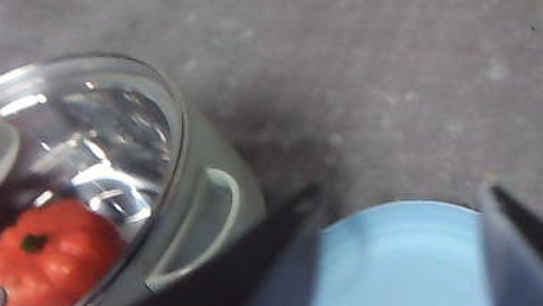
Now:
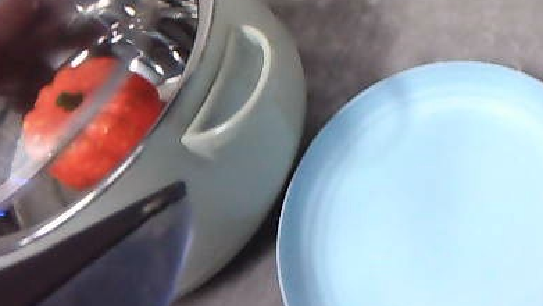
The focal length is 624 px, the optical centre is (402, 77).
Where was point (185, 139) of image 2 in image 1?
[149, 281]
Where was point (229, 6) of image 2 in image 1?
[199, 150]
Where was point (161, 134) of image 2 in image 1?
[127, 273]
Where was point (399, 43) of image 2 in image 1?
[359, 182]
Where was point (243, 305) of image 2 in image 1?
out of view
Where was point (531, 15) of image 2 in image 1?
[483, 158]
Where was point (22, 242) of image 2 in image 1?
out of view
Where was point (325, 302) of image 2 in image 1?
out of view
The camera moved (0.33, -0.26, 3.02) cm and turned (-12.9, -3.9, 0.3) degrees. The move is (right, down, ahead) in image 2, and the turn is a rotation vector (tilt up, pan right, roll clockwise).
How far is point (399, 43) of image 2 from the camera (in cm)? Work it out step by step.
In image 1: (359, 182)
Lens distortion: small
With the camera's turn undone = (359, 182) rotated by (12.9, 3.9, -0.3) degrees = (402, 40)
Disparity in x = 402 − 399 = 3 px, too small to triangulate
Estimated depth ≈ 45.9 cm
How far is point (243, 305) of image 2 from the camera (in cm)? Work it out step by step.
In image 1: out of view, so can't triangulate
Estimated depth ≈ 39.8 cm
